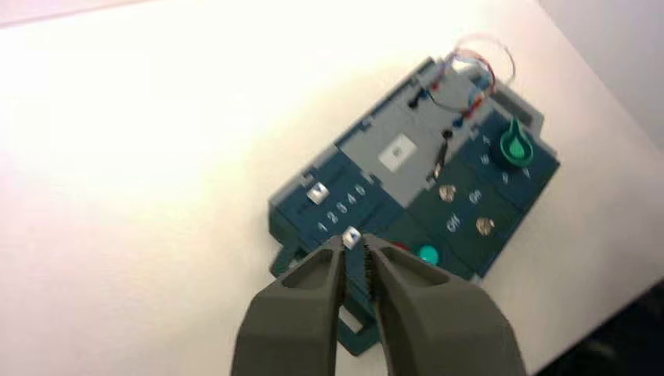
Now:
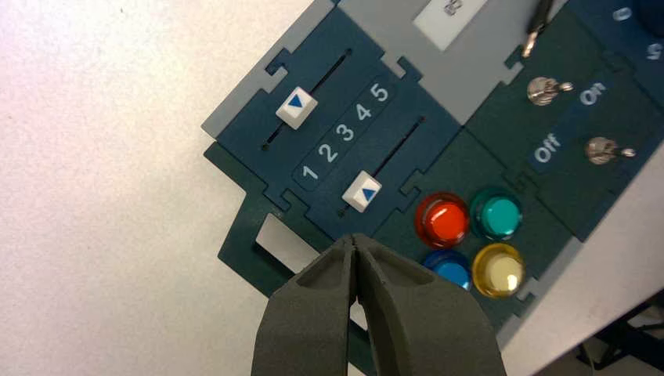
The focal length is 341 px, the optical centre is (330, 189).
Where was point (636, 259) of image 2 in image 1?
[550, 319]
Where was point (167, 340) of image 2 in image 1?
[213, 354]
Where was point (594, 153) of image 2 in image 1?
[481, 226]
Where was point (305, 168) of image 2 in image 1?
[320, 224]
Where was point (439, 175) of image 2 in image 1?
[393, 232]
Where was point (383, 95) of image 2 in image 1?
[362, 191]
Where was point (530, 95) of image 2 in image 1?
[440, 195]
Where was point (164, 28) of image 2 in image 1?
[242, 159]
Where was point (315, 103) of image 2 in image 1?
[327, 191]
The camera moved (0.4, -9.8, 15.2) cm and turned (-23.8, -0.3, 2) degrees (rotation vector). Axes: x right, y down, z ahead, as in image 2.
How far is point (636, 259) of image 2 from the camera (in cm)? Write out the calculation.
Same point in image 1: (550, 319)
Lens distortion: small
With the camera's turn undone = (550, 319) rotated by (23.8, 0.3, -2) degrees = (541, 165)
Parallax in x = 541 - 636 = -95 px
Pixels from centre = 541 - 330 = 211 px
Depth = (focal length * move right - pixels from centre * move ahead) / parallax = (341 * 0.4 - 211 * 15.2) / (-95) = (136.4 - 3207.2) / (-95) = -3070.8 / (-95) = 32.3 cm
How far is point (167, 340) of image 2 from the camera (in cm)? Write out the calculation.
Same point in image 1: (213, 354)
Lens distortion: small
With the camera's turn undone = (213, 354) rotated by (23.8, 0.3, -2) degrees = (230, 204)
Parallax in y = 204 - 340 = -136 px
Pixels from centre = 204 - 189 = 15 px
Depth = (focal length * move down - pixels from centre * move ahead) / parallax = (341 * (-9.8) - 15 * 15.2) / (-136) = (-3341.8 - 228) / (-136) = -3569.8 / (-136) = 26.2 cm
